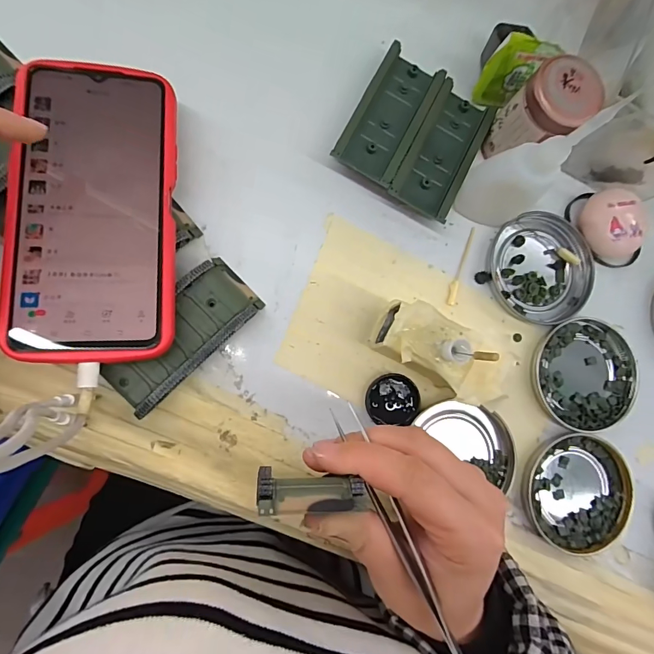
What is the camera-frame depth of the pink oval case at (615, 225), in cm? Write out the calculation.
Edge pixels: (611, 188), (611, 262)
Actual span across the line of sight ≈ 5.4 cm
Apparent span = 262 - 188 = 74 px
Focal length ≈ 410 px
Distance = focal length · actual span / apparent span = 410 · 5.4 / 74 = 29.9 cm
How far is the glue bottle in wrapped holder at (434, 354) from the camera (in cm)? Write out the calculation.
Edge pixels: (380, 316), (501, 392)
Actual span across the line of sight ≈ 9.0 cm
Apparent span = √((501 - 380)² + (392 - 316)²) = 143 px
Distance = focal length · actual span / apparent span = 410 · 9.0 / 143 = 25.8 cm
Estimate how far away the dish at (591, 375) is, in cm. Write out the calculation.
Edge pixels: (585, 317), (585, 432)
Actual span across the line of sight ≈ 8.2 cm
Apparent span = 432 - 317 = 115 px
Distance = focal length · actual span / apparent span = 410 · 8.2 / 115 = 29.2 cm
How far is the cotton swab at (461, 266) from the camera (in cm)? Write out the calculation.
Edge pixels: (471, 228), (450, 306)
Actual span across the line of sight ≈ 5.7 cm
Apparent span = √((471 - 450)² + (306 - 228)²) = 81 px
Distance = focal length · actual span / apparent span = 410 · 5.7 / 81 = 28.9 cm
